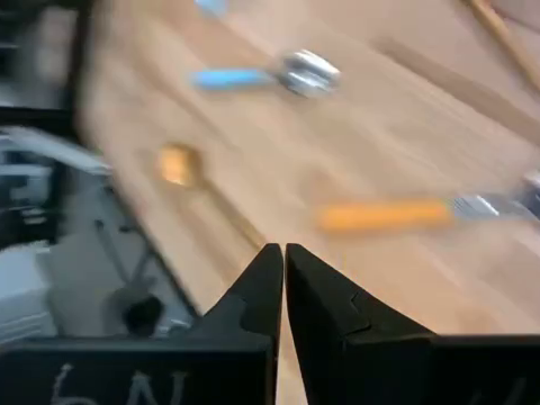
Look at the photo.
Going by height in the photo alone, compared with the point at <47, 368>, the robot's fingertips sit higher.
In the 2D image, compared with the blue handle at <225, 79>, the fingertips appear lower.
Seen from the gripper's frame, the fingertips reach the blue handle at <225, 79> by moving 1.5 inches to the left, 1.6 inches up and 9.9 inches forward.
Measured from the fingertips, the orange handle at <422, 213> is 5.7 inches away.
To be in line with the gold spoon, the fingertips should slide 3.3 inches to the left.
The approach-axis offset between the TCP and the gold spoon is 10.2 inches.
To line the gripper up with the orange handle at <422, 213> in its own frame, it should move 3.6 inches to the right and 1.2 inches down.
